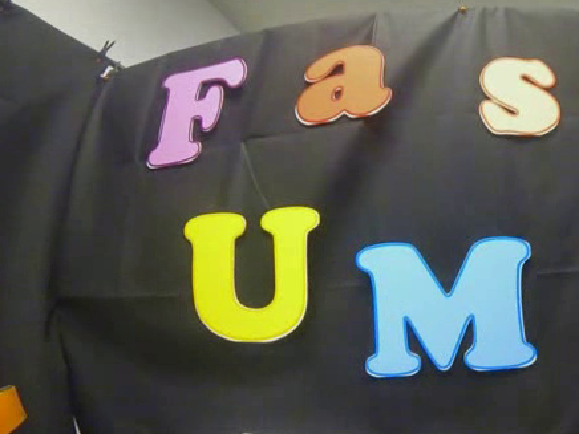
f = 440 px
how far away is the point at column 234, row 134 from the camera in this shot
The point at column 234, row 134 sits about 42.3 inches away.
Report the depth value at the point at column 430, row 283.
Close to 32.1 inches.
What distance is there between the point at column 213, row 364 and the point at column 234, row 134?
They're about 24.1 inches apart.
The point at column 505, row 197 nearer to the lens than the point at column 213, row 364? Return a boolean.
True
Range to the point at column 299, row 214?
Depth: 37.7 inches.
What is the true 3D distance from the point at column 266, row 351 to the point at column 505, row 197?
Somewhere around 25.4 inches.
